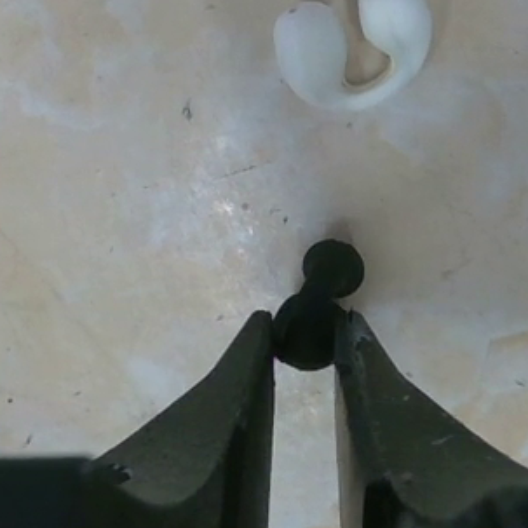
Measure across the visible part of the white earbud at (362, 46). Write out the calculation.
Actual size ≈ 2.8 cm
Edges: (280, 73), (431, 25)
Size in the image = sqrt((431 - 280)^2 + (73 - 25)^2) = 158 px
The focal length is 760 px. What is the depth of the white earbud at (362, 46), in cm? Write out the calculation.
Depth = focal length * actual size / size in the image = 760 * 2.8 / 158 = 13.5 cm
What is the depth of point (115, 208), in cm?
16.7
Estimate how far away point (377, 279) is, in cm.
15.7
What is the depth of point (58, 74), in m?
0.160
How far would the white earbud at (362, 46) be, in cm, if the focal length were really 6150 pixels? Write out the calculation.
Depth = focal length * actual size / size in the image = 6150 * 2.8 / 158 = 109.0 cm
